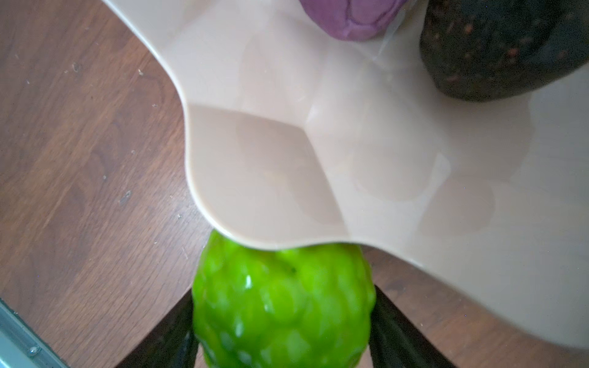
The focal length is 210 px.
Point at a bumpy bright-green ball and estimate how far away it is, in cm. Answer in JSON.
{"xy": [284, 303], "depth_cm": 6.1}
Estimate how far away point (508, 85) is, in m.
0.07
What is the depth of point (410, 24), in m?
0.11
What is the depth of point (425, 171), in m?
0.09
